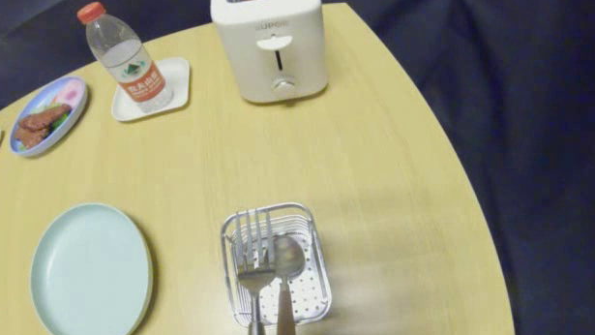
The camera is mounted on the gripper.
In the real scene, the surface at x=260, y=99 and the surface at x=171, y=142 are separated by 14 centimeters, point to point.
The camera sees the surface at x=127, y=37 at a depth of 33 centimeters.
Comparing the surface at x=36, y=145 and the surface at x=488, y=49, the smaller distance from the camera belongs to the surface at x=36, y=145.
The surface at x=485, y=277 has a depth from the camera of 30 centimeters.
